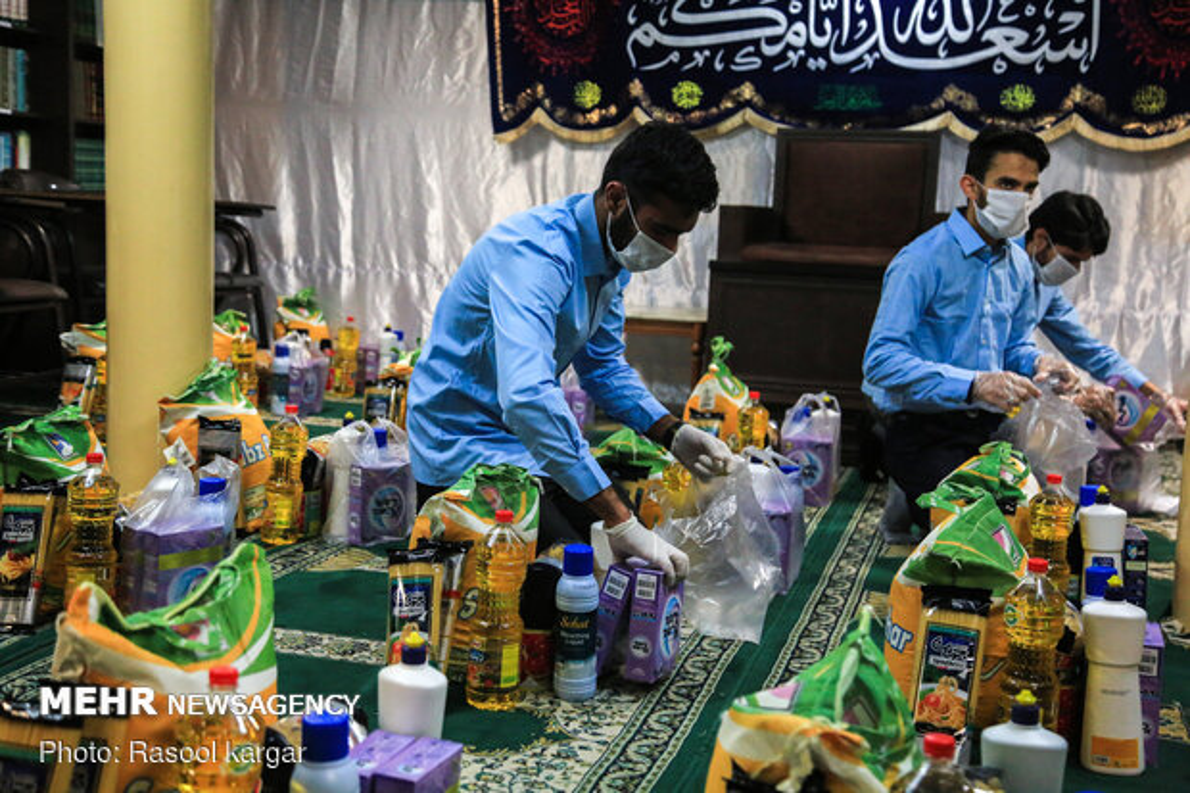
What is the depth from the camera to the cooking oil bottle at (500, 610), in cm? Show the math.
Edge pixels: (504, 508), (493, 710)
Real size across the line of sight ~ 38.6 cm
Size in pixels = sqrt((504 - 493)**2 + (710 - 508)**2) = 202 px
Focal length ~ 1230 px
Depth = focal length * real size / size in pixels = 1230 * 38.6 / 202 = 235.0 cm
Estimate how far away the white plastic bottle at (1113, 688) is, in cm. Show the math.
Edge pixels: (1115, 576), (1112, 775)
Real size across the line of sight ~ 34.9 cm
Size in pixels = sqrt((1115 - 1112)**2 + (775 - 576)**2) = 199 px
Depth = focal length * real size / size in pixels = 1230 * 34.9 / 199 = 215.7 cm
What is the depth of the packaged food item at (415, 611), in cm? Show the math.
Edge pixels: (432, 549), (430, 660)
Real size across the line of sight ~ 20.8 cm
Size in pixels = sqrt((432 - 430)**2 + (660 - 549)**2) = 111 px
Depth = focal length * real size / size in pixels = 1230 * 20.8 / 111 = 230.5 cm
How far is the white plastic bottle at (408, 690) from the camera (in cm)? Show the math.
Edge pixels: (415, 630), (408, 735)
Real size across the line of sight ~ 15.6 cm
Size in pixels = sqrt((415 - 408)**2 + (735 - 630)**2) = 105 px
Depth = focal length * real size / size in pixels = 1230 * 15.6 / 105 = 182.7 cm
